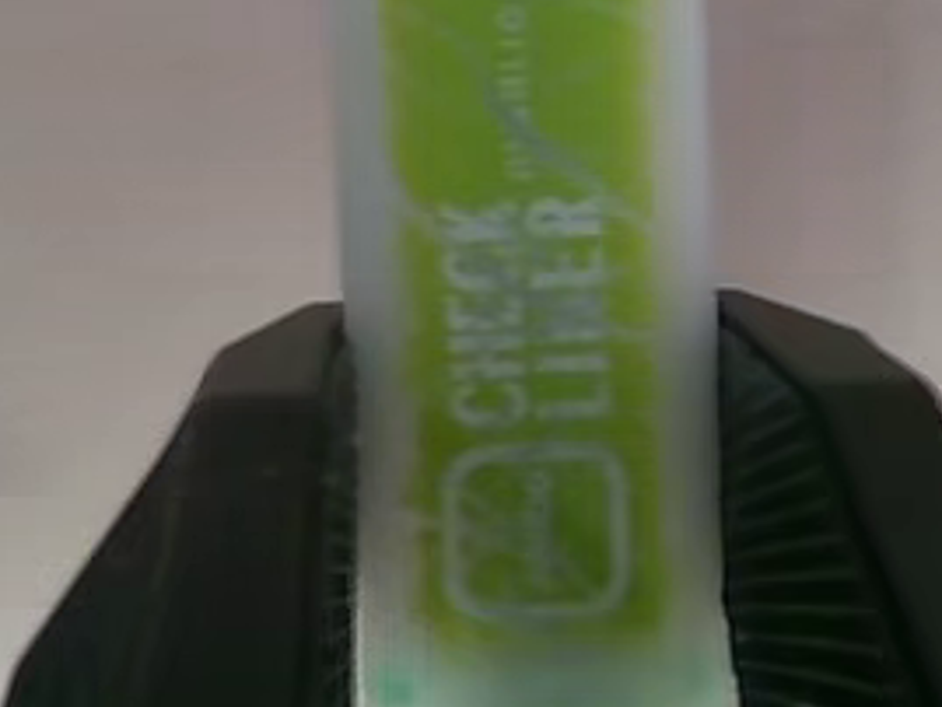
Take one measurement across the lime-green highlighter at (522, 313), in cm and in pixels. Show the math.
Real span ≈ 2.2 cm
Endpoints: (348, 321), (708, 306)
Apparent span = √((708 − 348)² + (321 − 306)²) = 360 px
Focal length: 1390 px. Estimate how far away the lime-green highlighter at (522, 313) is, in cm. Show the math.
Distance from the camera = focal length × real span ÷ apparent span = 1390 × 2.2 ÷ 360 = 8.5 cm
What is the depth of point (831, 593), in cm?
6.7
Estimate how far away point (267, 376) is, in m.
0.077
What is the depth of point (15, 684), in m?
0.063
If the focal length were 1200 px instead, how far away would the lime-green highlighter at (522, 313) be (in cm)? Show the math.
Distance from the camera = focal length × real span ÷ apparent span = 1200 × 2.2 ÷ 360 = 7.3 cm
